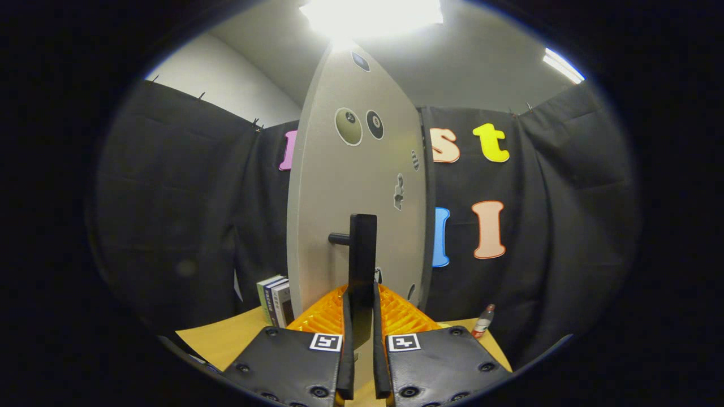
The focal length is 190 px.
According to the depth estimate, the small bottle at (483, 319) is 47.0 centimeters from the camera.
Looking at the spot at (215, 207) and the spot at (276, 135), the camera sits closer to the spot at (215, 207).
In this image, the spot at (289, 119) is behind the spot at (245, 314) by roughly 176.4 centimeters.
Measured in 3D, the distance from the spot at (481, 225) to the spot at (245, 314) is 126.1 centimeters.
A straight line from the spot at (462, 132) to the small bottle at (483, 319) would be 103.0 centimeters long.
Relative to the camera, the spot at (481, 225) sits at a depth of 75.7 centimeters.
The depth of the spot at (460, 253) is 77.5 centimeters.
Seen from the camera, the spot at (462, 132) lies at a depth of 83.2 centimeters.
